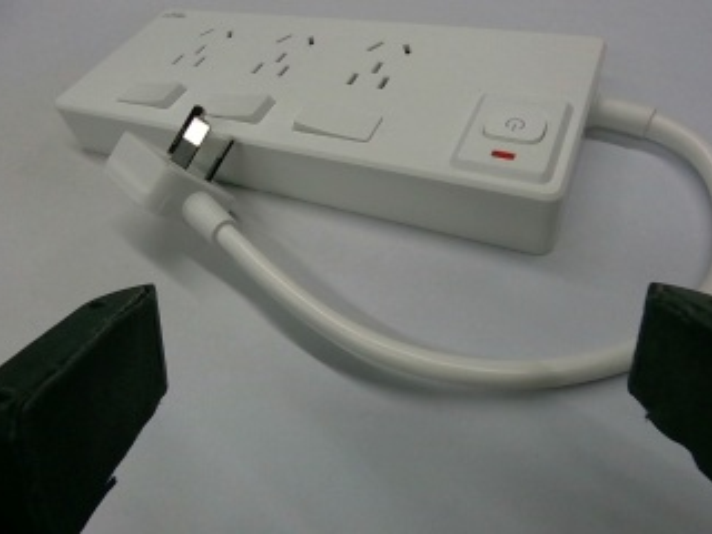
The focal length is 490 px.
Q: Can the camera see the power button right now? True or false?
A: True.
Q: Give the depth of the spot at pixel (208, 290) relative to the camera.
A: Around 164 millimeters.
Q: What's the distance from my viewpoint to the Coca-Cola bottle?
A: Not found.
